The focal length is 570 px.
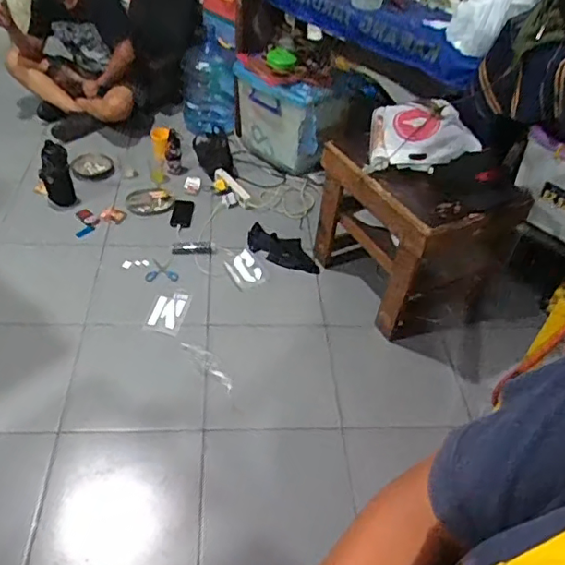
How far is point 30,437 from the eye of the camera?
1505 millimetres

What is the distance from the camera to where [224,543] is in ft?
4.424

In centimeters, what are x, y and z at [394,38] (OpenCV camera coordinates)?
(34.8, -75.8, 175.6)

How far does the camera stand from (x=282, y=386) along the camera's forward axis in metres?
1.730

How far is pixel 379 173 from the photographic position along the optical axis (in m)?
1.699

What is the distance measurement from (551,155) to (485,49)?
0.342 metres

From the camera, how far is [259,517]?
140.7cm

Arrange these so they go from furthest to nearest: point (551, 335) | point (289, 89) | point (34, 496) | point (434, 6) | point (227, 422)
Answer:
point (289, 89)
point (434, 6)
point (227, 422)
point (34, 496)
point (551, 335)

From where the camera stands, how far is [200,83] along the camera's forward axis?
2717 mm

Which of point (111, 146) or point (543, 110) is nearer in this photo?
point (543, 110)

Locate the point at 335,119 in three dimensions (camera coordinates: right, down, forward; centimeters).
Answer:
(20.2, -62.1, 215.7)

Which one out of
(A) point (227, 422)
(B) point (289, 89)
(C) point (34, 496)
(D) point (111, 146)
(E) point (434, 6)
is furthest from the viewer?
(D) point (111, 146)

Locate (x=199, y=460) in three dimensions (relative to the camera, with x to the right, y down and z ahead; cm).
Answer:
(-21.8, 46.8, 149.1)

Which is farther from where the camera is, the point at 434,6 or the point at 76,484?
the point at 434,6

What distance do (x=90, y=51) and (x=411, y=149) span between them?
1.692 m

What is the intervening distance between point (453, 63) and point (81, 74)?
1.801 m

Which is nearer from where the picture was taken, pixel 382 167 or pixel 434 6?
pixel 382 167

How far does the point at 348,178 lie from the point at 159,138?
1065mm

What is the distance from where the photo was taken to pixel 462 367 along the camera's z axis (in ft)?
5.703

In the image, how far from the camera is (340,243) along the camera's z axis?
201.4 cm

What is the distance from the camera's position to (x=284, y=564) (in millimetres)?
1336

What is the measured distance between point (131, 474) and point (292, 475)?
16.60 inches

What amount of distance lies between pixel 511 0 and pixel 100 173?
1670 mm
